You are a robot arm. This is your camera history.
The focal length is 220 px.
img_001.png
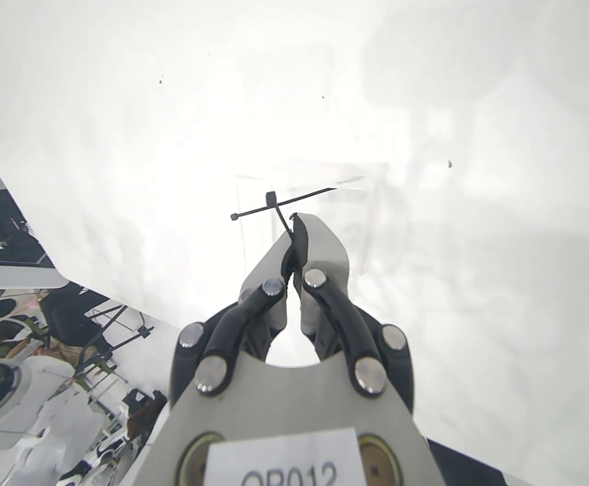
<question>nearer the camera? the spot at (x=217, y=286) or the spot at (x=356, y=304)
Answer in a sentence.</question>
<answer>Of the spot at (x=217, y=286) and the spot at (x=356, y=304), the one in front from the camera's view is the spot at (x=356, y=304).</answer>
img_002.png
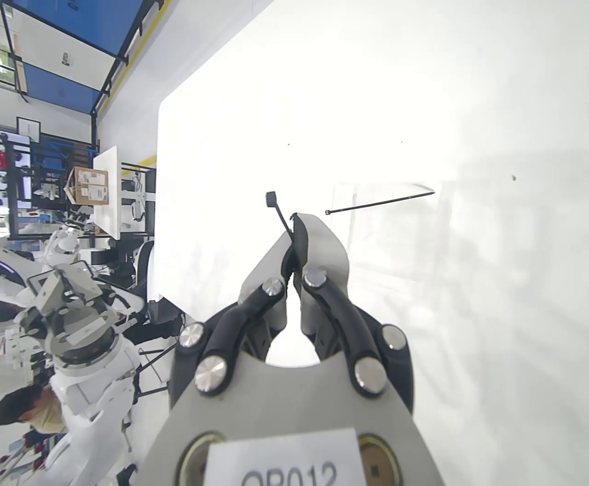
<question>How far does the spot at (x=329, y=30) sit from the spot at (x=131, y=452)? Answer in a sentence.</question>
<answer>From the spot at (x=131, y=452) to the spot at (x=329, y=30) it is 546.0 centimeters.</answer>
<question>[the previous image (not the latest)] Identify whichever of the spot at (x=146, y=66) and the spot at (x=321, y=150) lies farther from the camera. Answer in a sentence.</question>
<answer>Checking the spot at (x=146, y=66) against the spot at (x=321, y=150), the farther from the camera turns out to be the spot at (x=146, y=66).</answer>
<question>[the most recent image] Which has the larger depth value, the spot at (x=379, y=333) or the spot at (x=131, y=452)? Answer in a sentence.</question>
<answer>In terms of distance to the camera, between the spot at (x=379, y=333) and the spot at (x=131, y=452) the larger belongs to the spot at (x=131, y=452).</answer>
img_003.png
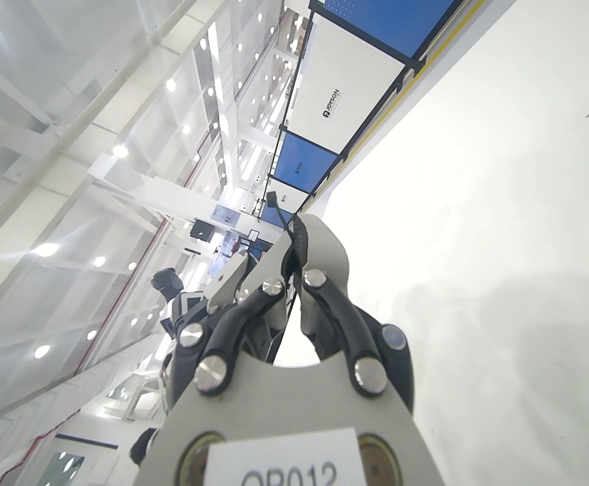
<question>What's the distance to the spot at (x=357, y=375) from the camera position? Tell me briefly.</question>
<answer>The spot at (x=357, y=375) is at a depth of 5.9 centimeters.</answer>
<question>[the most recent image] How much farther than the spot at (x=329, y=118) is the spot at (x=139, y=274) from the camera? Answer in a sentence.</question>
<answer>The range offset of the spot at (x=139, y=274) beyond the spot at (x=329, y=118) is 256.2 centimeters.</answer>
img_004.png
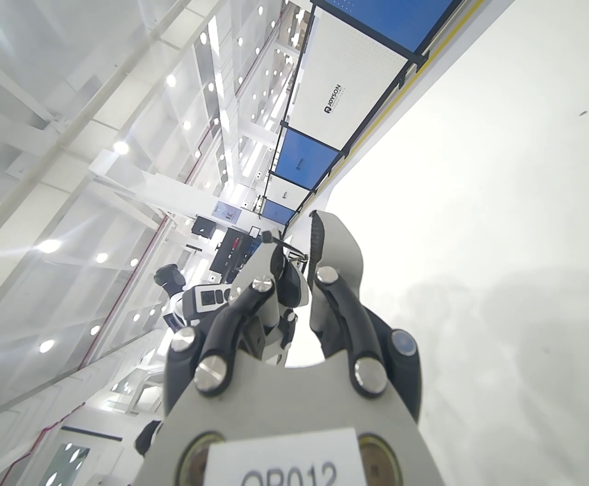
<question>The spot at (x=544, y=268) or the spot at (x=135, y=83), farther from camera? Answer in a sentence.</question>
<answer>Of the pair the spot at (x=544, y=268) and the spot at (x=135, y=83), the one farther out is the spot at (x=135, y=83).</answer>
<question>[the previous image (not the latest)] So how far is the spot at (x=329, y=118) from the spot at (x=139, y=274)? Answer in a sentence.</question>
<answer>The vector from the spot at (x=329, y=118) to the spot at (x=139, y=274) has a length of 561.3 centimeters.</answer>
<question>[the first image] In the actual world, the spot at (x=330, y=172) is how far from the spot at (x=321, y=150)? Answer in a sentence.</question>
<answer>The actual distance between the spot at (x=330, y=172) and the spot at (x=321, y=150) is close to 1.7 centimeters.</answer>
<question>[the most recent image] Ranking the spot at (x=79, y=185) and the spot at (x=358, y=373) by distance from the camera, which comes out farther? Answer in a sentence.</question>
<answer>Comparing the spot at (x=79, y=185) with the spot at (x=358, y=373), the object at greater depth is the spot at (x=79, y=185).</answer>
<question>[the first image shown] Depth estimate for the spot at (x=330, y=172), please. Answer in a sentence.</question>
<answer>The spot at (x=330, y=172) appears at a camera distance of 16.0 centimeters.</answer>
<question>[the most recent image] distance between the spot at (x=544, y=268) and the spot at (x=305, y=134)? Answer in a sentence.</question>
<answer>The real-world distance between the spot at (x=544, y=268) and the spot at (x=305, y=134) is approximately 313.8 centimeters.</answer>
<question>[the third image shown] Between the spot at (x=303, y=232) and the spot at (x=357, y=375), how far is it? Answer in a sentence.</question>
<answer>distance from the spot at (x=357, y=375) to the spot at (x=303, y=232) is roughly 7.2 centimeters</answer>
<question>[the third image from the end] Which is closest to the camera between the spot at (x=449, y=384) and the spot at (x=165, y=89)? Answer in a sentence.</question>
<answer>The nearer to the camera, of the spot at (x=449, y=384) and the spot at (x=165, y=89), is the spot at (x=449, y=384).</answer>
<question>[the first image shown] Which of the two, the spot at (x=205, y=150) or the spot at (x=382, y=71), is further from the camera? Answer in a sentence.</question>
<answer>In terms of distance to the camera, between the spot at (x=205, y=150) and the spot at (x=382, y=71) the larger belongs to the spot at (x=205, y=150).</answer>
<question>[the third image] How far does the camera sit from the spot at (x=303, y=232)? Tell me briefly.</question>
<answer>The scene depth at the spot at (x=303, y=232) is 11.7 centimeters.</answer>
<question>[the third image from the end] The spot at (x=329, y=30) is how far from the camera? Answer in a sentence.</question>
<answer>As far as I can tell, the spot at (x=329, y=30) is 25.8 centimeters from the camera.</answer>
